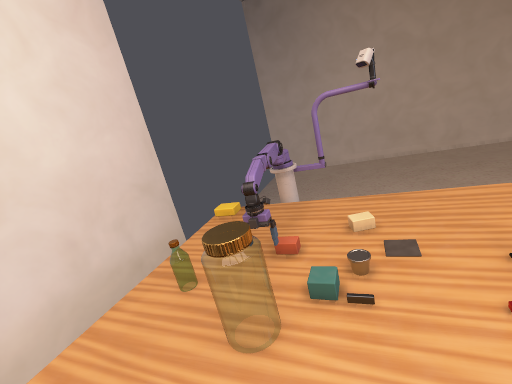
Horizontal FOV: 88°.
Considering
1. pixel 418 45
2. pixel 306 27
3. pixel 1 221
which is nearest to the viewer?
pixel 1 221

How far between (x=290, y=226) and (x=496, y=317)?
30.64 inches

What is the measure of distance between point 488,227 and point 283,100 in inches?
180.15

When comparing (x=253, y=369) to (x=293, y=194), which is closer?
(x=253, y=369)

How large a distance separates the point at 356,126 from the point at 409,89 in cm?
96.7

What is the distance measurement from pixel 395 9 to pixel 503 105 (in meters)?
2.187

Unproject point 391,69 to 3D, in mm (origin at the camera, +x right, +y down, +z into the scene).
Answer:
(2214, -2001, 4300)

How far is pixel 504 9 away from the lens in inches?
142.51

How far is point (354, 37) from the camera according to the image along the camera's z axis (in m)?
4.320

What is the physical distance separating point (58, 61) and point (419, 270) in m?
2.048

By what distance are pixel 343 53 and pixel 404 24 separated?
0.929 metres

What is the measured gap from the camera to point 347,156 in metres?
5.017

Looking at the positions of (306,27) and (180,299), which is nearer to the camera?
(180,299)

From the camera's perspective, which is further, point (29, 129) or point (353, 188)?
point (353, 188)

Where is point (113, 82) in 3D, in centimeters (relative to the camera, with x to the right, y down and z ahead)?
(-100.3, -77.1, 185.3)

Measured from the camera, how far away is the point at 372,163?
467.5cm

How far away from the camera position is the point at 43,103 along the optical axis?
143.2 centimetres

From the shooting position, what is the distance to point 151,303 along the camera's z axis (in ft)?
3.072

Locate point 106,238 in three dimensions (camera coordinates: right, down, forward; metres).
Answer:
(-0.957, 0.298, 1.685)

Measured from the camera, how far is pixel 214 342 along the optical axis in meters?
0.705

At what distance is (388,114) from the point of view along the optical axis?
4539 millimetres

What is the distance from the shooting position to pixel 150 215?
2.036 meters

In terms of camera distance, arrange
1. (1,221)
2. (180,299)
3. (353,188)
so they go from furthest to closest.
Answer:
(353,188), (1,221), (180,299)
